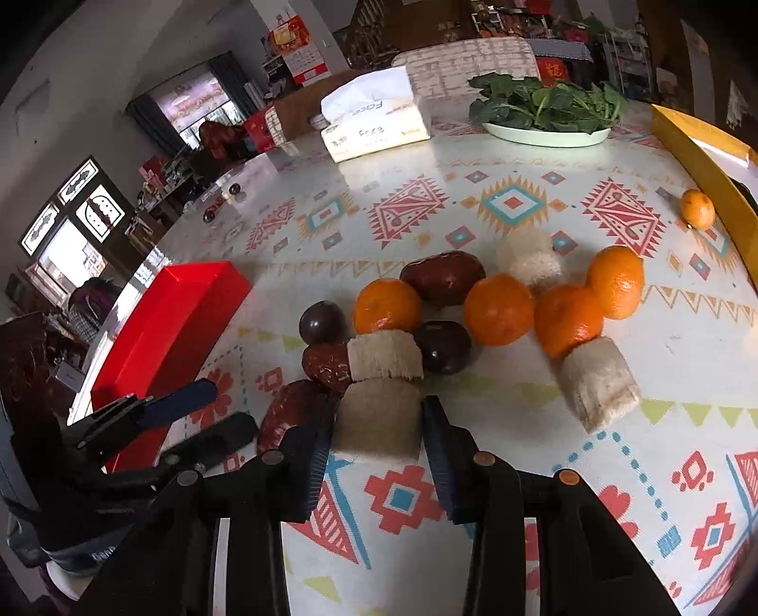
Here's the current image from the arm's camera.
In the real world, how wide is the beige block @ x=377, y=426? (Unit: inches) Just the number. 1.3
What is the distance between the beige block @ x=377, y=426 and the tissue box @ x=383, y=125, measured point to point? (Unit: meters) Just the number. 0.353
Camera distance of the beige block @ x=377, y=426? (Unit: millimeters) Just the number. 101
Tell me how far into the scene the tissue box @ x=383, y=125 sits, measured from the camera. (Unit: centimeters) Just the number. 30.2
